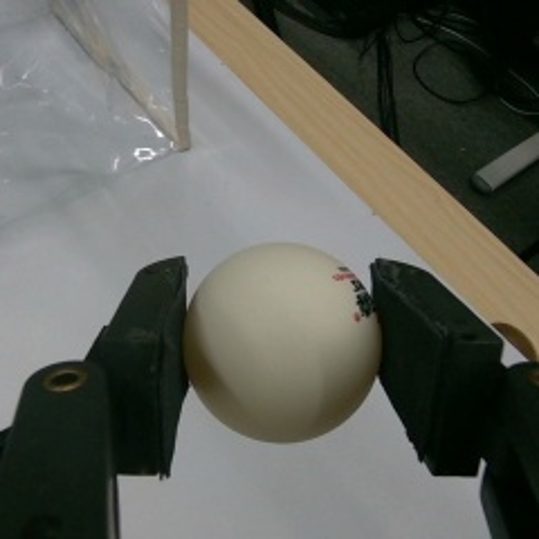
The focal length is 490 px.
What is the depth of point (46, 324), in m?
0.300
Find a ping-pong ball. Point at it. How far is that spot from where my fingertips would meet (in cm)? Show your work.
Where the fingertips would meet: at (277, 306), depth: about 11.2 cm
Ping-pong ball: at (281, 326), depth: about 8.7 cm
Forward = object depth - fingertip depth = 8.7 - 11.2 = -2.5 cm
Right of the fingertips: about -0.1 cm
Down from the fingertips: about 0.2 cm
Distance = sqrt(forward^2 + right^2 + down^2) = sqrt((-2.5)^2 + (-0.1)^2 + 0.2^2) = 2.5 cm
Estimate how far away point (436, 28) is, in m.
1.627
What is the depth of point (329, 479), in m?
0.283
